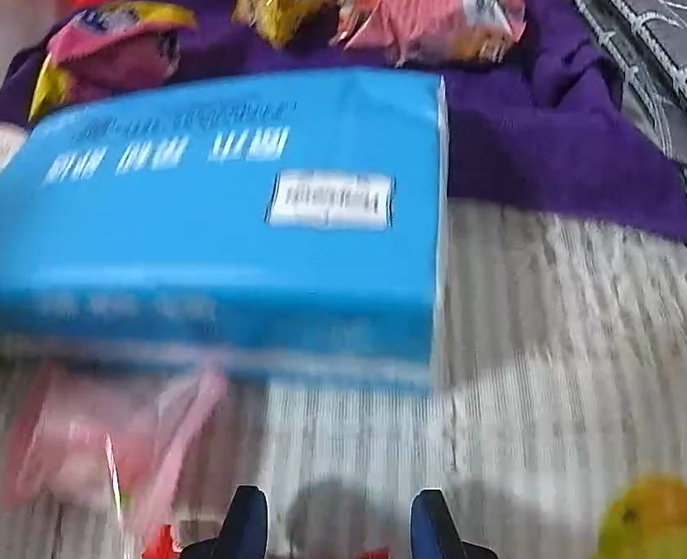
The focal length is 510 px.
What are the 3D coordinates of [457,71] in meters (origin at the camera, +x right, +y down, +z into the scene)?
(0.055, -0.104, 0.233)

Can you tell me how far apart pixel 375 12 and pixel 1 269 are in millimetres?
197

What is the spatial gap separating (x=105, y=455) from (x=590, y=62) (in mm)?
219

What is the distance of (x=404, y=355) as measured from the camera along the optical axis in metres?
0.118

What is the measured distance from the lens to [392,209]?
0.358 ft

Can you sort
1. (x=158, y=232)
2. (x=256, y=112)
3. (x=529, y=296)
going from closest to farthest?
(x=158, y=232)
(x=256, y=112)
(x=529, y=296)

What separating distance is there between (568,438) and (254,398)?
0.094 meters

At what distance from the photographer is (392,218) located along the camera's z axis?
0.354 feet

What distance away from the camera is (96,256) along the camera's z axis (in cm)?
11.5

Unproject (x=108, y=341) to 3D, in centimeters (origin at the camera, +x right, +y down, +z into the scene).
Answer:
(-6.8, 1.6, 13.6)

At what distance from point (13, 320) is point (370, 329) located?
108 mm

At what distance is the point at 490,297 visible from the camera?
0.161m

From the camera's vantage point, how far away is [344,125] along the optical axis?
12.7 centimetres

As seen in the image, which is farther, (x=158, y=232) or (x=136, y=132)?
(x=136, y=132)

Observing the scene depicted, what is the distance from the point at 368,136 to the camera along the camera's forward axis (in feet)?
0.405

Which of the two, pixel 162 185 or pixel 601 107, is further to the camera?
pixel 601 107

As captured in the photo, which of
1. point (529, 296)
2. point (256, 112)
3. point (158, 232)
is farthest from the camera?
point (529, 296)

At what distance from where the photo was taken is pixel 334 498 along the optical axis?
0.127m

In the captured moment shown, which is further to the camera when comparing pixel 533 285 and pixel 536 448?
pixel 533 285

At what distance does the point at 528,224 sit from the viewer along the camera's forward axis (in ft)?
0.586

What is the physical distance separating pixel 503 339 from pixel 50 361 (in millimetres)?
150

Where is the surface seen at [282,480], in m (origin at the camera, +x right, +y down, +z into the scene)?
(-0.017, 0.055, 0.132)
